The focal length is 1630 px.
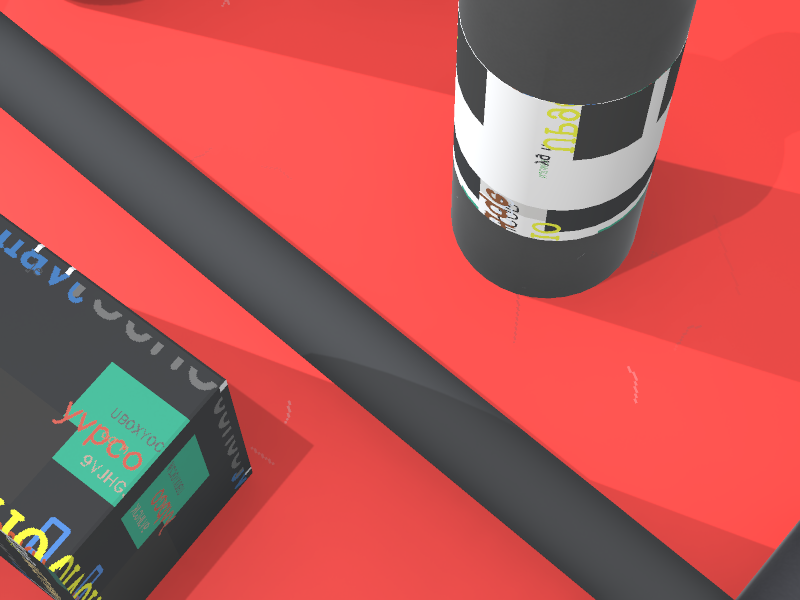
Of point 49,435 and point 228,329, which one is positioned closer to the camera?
point 49,435

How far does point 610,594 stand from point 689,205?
0.455ft

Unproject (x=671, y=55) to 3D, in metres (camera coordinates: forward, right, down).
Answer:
(0.408, 0.068, -0.061)

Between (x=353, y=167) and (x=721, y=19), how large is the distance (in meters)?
0.138

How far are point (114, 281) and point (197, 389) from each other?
0.357ft

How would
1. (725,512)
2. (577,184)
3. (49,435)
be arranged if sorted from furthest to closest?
(725,512)
(577,184)
(49,435)

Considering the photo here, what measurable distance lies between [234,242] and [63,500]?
0.115m

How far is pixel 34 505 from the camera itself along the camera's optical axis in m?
0.407

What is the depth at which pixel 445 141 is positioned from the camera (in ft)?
1.764

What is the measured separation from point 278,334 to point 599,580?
0.121m

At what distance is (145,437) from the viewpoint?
0.415 m

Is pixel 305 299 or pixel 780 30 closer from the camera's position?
pixel 305 299

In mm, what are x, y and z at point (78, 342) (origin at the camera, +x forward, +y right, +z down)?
(426, -84, 11)

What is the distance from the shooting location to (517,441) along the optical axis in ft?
1.535

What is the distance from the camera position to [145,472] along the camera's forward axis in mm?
412

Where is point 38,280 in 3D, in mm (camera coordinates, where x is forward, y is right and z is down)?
(434, -96, -5)

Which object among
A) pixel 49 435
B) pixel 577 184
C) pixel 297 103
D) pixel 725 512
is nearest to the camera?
pixel 49 435

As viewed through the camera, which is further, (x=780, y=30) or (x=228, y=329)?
(x=780, y=30)

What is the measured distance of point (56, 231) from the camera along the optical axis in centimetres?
52.5

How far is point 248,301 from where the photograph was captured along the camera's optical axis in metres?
0.494

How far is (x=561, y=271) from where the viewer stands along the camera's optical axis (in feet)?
1.628

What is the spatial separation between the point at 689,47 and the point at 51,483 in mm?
269

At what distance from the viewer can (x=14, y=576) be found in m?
0.477
